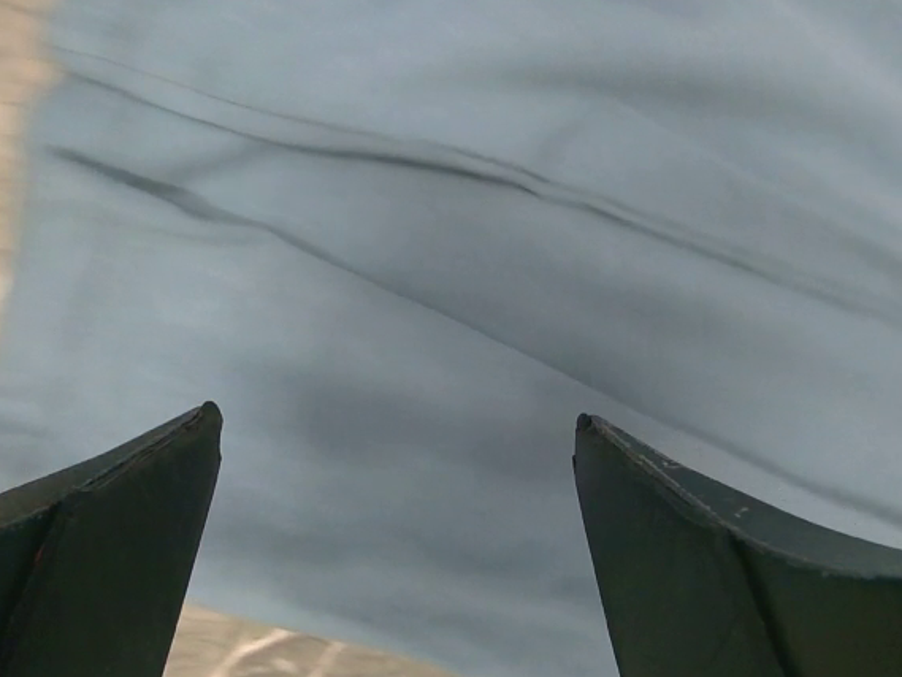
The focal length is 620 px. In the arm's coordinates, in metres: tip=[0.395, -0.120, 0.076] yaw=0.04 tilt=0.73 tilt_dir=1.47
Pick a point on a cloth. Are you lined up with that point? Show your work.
Cloth: pixel (417, 216)
Where the gripper would land if lowered vertically: (381, 374)
Error right in the image ≈ 0.012 m
Error up in the image ≈ 0.053 m
Image right, in the arm's axes = (cos(yaw), sin(yaw)) = (cos(0.04), sin(0.04)) = (0.999, 0.040)
Image up, in the arm's axes = (-sin(yaw), cos(yaw)) = (-0.040, 0.999)
Move = error right × image right + error up × image up = 0.012 × (0.999, 0.040) + 0.053 × (-0.040, 0.999) = (0.010, 0.053) m
Target = tip + move = (0.395, -0.120) + (0.010, 0.053) = (0.405, -0.067) m
Distance to move = √(0.010² + 0.053²) = 0.054 m
Lined up (within 0.02 m)? 0.054 ≥ 0.02, so no
